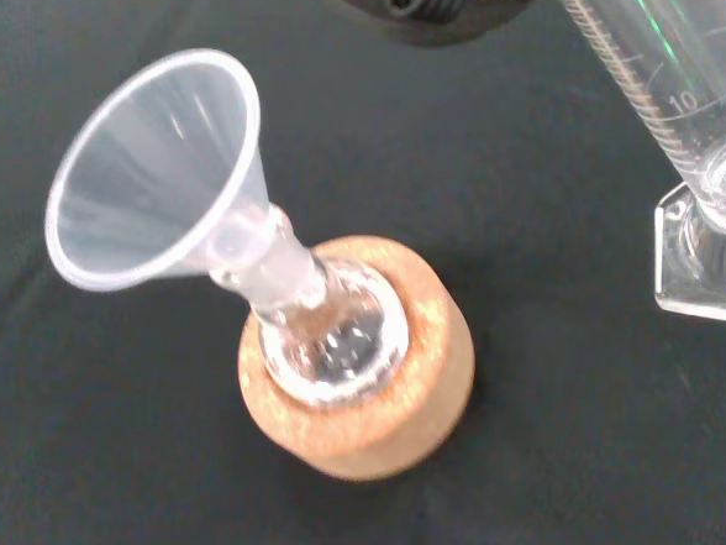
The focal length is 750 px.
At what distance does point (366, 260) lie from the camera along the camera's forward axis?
0.870 ft

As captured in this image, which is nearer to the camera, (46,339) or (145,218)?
(145,218)

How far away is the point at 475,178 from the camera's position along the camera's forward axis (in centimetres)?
30.4

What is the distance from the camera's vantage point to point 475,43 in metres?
0.341

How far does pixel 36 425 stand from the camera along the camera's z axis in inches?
13.07

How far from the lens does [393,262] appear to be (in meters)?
0.261

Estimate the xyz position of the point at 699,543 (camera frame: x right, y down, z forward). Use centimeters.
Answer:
(9.3, 7.5, 21.1)

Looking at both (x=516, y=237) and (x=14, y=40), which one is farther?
(x=14, y=40)

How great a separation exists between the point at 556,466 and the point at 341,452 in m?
0.067

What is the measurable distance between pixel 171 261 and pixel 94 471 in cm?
18.5

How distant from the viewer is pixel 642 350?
0.243 metres

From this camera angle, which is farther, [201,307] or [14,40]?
[14,40]

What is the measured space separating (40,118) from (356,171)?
22.8cm

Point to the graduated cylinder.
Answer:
(703, 158)

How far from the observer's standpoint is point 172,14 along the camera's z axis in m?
0.451

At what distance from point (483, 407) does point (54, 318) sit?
216 millimetres

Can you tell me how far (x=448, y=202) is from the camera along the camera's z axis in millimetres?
304

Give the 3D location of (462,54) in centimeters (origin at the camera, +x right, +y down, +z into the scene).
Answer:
(4.5, -9.8, 34.1)
